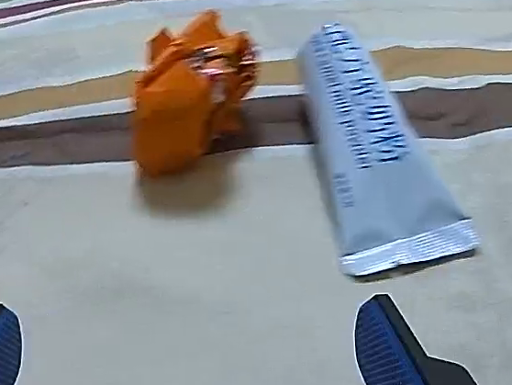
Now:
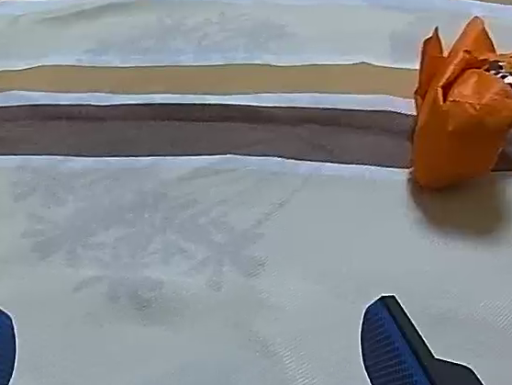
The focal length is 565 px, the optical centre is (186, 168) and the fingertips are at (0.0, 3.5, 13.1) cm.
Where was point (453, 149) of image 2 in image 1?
[153, 136]
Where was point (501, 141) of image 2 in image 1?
[197, 122]
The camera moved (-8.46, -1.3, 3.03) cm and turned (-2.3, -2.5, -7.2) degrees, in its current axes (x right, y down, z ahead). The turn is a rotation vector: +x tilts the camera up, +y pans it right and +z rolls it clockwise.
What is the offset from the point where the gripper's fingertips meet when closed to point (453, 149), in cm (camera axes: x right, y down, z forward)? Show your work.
Same point in image 1: (153, 136)
Lens distortion: too large to triangulate
Depth ≈ 16.3 cm
Right of the camera ≈ 8.4 cm
Down from the camera ≈ -0.6 cm
Offset = (right, down, depth) - fingertips = (8.4, -0.6, 16.3) - (0.0, 3.5, 13.1) = (8.4, -4.1, 3.2) cm
Is that point where the fingertips would close? no
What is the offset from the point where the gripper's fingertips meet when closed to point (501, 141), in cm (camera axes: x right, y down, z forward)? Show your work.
Same point in image 1: (197, 122)
Lens distortion: too large to triangulate
Depth ≈ 15.8 cm
Right of the camera ≈ 9.9 cm
Down from the camera ≈ -0.9 cm
Offset = (right, down, depth) - fingertips = (9.9, -0.9, 15.8) - (0.0, 3.5, 13.1) = (9.9, -4.4, 2.7) cm
Is that point where the fingertips would close? no
